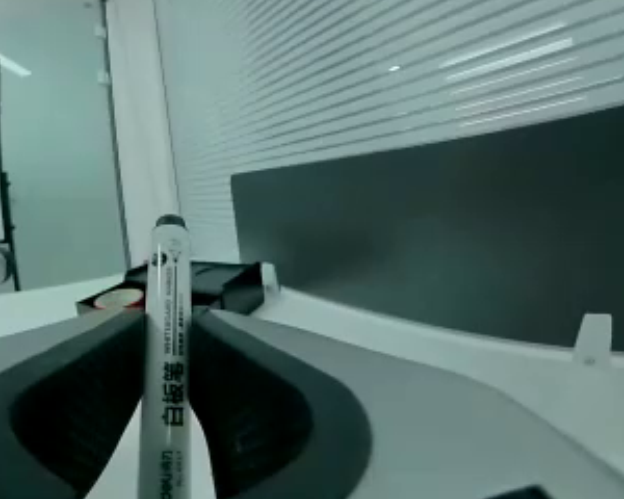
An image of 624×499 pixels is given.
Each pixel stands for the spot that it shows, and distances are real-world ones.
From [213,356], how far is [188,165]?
35.36 inches

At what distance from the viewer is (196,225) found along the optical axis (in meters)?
0.93

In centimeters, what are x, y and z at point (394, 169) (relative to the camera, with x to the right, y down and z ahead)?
(11.2, -10.1, 43.7)

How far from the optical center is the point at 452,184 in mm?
394

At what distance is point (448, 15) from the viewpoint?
0.35 meters

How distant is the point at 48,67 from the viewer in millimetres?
1162

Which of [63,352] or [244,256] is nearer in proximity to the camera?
[63,352]

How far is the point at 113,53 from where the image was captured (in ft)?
4.48

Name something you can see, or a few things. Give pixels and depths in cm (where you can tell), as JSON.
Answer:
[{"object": "box", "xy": [190, 283]}, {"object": "marker", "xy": [167, 389], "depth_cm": 10.5}]

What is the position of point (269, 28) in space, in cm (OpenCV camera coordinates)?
(-5.3, -43.6, 53.7)

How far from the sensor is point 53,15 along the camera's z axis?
1.09m

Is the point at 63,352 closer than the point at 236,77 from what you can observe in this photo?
Yes

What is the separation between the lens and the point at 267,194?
620mm

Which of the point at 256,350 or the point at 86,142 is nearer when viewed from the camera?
the point at 256,350

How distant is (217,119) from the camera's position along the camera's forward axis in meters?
0.73

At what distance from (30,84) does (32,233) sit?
36.43 inches

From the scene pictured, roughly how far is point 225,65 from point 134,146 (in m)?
1.12

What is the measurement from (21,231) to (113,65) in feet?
3.89
